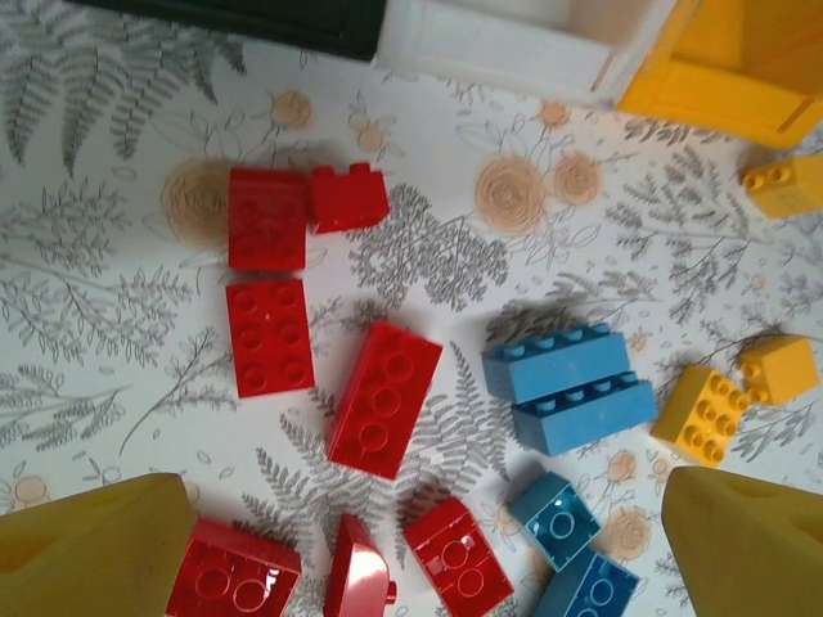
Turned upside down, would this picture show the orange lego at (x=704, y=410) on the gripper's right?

no

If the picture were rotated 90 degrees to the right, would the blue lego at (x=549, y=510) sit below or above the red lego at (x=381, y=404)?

below

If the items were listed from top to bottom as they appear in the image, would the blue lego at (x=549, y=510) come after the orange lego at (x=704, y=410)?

yes

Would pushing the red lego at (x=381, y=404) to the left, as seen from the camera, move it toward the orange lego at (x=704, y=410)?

no

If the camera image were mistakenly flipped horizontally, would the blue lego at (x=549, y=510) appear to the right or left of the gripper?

left

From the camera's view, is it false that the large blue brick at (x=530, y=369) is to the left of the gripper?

yes

